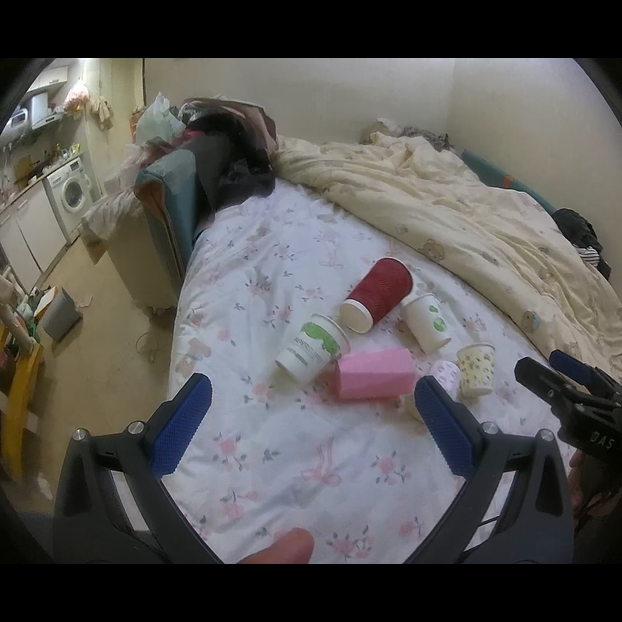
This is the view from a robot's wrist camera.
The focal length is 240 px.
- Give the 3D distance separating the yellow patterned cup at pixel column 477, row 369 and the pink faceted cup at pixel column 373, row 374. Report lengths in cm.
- about 17.0 cm
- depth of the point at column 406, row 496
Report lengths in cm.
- about 21.0 cm
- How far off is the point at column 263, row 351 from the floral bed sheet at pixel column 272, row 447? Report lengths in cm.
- about 14.2 cm
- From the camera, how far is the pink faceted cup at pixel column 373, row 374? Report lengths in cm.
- about 28.1 cm
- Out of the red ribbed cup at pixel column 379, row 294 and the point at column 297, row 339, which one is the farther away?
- the red ribbed cup at pixel column 379, row 294
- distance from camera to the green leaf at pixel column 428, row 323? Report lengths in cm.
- about 34.2 cm
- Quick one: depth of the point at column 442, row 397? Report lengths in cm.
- about 8.5 cm
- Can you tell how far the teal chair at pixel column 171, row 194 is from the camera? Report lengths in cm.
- about 35.2 cm
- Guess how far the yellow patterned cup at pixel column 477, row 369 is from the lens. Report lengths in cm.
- about 28.6 cm
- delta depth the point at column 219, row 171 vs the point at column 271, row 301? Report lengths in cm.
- about 21.2 cm
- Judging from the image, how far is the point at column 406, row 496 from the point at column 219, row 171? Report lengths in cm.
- about 87.2 cm
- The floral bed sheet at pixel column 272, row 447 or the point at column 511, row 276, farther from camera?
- the point at column 511, row 276
